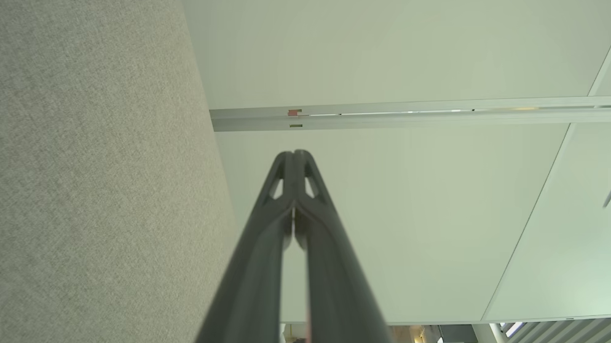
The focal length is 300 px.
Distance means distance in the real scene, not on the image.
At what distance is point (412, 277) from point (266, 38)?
922 millimetres

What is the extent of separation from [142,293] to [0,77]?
20.8 centimetres

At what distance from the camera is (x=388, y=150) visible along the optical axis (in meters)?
0.811

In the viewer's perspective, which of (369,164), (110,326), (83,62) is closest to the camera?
(83,62)

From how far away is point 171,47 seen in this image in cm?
31.4

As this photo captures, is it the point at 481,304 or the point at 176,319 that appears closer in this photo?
the point at 176,319

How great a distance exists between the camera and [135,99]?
0.245 m

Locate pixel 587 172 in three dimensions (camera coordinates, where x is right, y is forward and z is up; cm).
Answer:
(74.6, 81.7, -0.2)

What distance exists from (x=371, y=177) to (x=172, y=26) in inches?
26.37

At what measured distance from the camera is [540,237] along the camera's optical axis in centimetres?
95.4

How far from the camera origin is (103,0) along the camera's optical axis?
0.652 feet

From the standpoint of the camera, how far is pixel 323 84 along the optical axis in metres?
0.719

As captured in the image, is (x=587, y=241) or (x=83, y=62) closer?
(x=83, y=62)

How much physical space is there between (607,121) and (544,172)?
18.2cm

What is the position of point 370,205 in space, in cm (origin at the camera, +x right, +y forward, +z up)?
(19.3, 92.4, -9.9)

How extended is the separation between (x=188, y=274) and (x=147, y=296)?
8.9cm

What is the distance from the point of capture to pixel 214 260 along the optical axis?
1.520 ft

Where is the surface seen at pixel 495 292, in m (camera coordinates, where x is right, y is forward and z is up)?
(0.674, 1.135, -0.430)

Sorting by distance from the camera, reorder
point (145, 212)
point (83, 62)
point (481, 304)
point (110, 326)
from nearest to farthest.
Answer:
1. point (83, 62)
2. point (110, 326)
3. point (145, 212)
4. point (481, 304)

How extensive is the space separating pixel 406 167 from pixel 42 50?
0.809 meters

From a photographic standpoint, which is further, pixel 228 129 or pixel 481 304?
pixel 481 304

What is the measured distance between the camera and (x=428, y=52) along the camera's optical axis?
25.80 inches

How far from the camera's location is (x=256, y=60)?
2.258 ft
